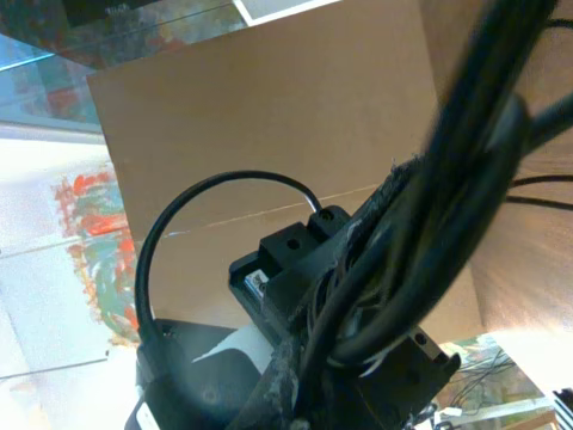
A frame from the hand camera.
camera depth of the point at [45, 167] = 7 feet
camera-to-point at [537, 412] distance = 6 feet
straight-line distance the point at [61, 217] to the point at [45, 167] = 2 feet
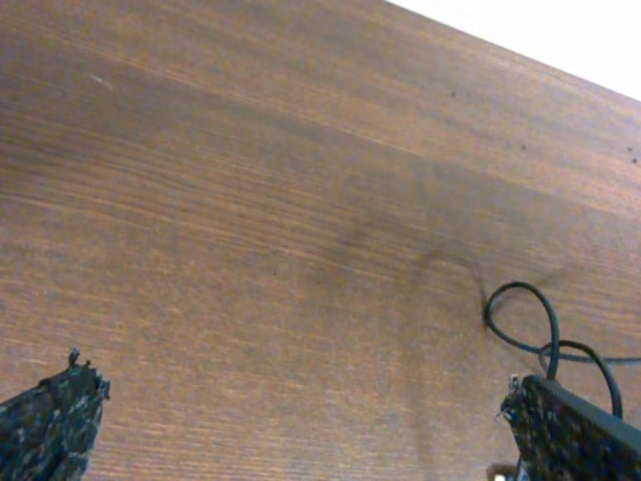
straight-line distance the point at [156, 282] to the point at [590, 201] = 1 foot
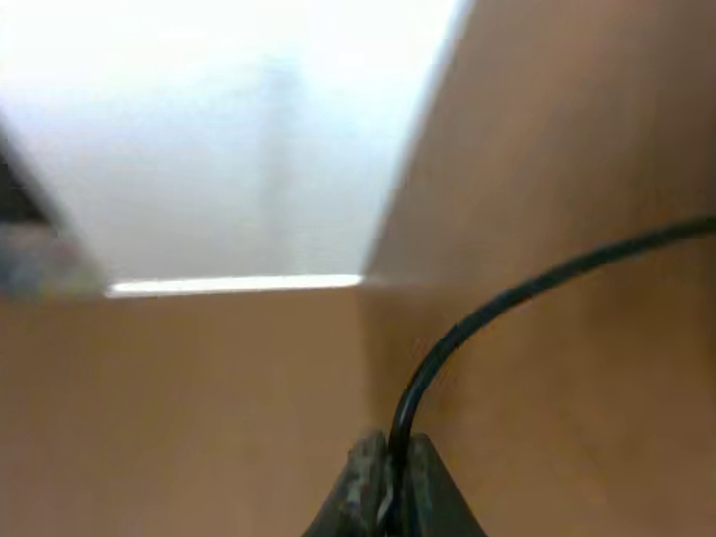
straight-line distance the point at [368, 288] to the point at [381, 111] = 1 foot
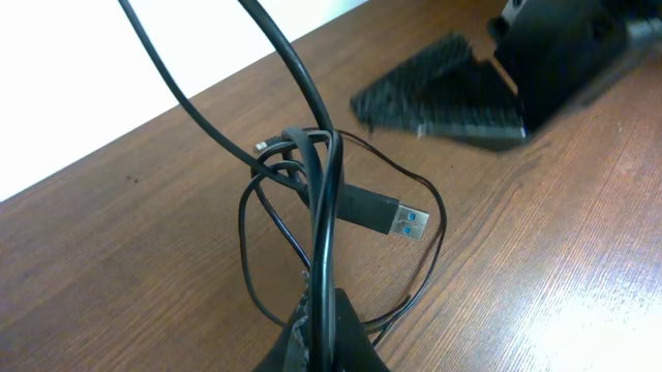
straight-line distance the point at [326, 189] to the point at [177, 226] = 1 foot
